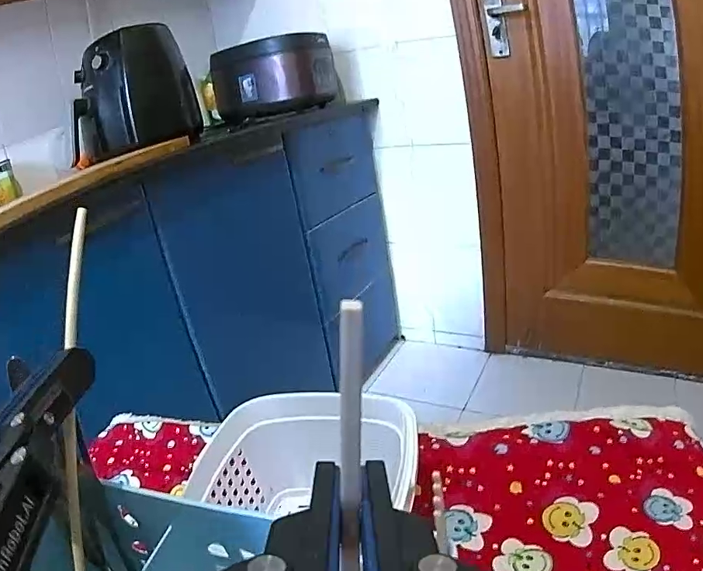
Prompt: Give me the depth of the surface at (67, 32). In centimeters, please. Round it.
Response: Approx. 96 cm

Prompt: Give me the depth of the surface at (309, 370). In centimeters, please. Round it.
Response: Approx. 114 cm

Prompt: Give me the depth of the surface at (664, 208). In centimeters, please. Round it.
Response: Approx. 102 cm

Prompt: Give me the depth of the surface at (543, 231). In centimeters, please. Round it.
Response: Approx. 121 cm

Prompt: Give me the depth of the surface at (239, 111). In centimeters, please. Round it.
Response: Approx. 111 cm

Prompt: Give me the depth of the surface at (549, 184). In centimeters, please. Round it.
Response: Approx. 115 cm

